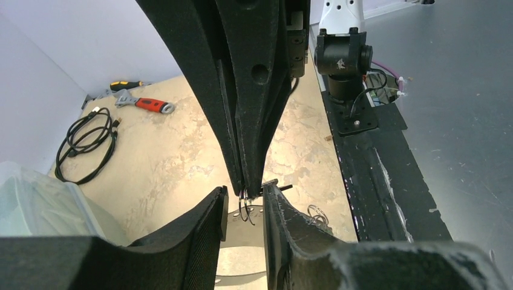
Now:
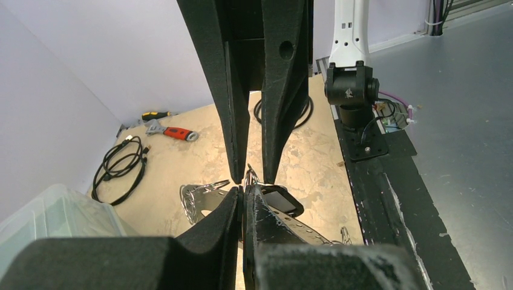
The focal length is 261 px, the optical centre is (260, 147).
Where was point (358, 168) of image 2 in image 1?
[347, 143]
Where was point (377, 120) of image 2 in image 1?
[367, 92]
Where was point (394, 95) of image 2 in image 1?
[385, 65]
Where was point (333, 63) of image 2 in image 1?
[323, 30]
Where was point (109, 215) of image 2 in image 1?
[73, 196]
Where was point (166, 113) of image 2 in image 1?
[137, 83]
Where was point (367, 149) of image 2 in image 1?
[356, 123]
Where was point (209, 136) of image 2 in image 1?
[186, 108]
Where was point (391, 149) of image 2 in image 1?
[380, 123]
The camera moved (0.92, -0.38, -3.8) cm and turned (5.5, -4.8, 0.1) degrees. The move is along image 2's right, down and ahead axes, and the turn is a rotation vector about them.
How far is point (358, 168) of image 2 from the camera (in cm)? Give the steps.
In image 1: (347, 143)
Lens distortion: small
With the camera's turn undone = (347, 143) rotated by (-5.5, 4.8, -0.1) degrees = (372, 168)
Parallax in x = 372 − 358 = 14 px
Pixels from centre = 372 − 260 = 112 px
Depth = (focal length × move right − pixels from centre × move ahead) ÷ parallax = (261 × 0.92 − 112 × (-3.8)) ÷ 14 = (240.12 − (-425.6)) ÷ 14 = 665.72 ÷ 14 = 47.6 cm
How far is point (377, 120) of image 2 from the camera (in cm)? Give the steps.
In image 1: (367, 92)
Lens distortion: small
With the camera's turn undone = (367, 92) rotated by (-5.5, 4.8, -0.1) degrees = (391, 116)
Parallax in x = 391 − 377 = 14 px
Pixels from centre = 391 − 260 = 131 px
Depth = (focal length × move right − pixels from centre × move ahead) ÷ parallax = (261 × 0.92 − 131 × (-3.8)) ÷ 14 = (240.12 − (-497.8)) ÷ 14 = 737.92 ÷ 14 = 52.7 cm
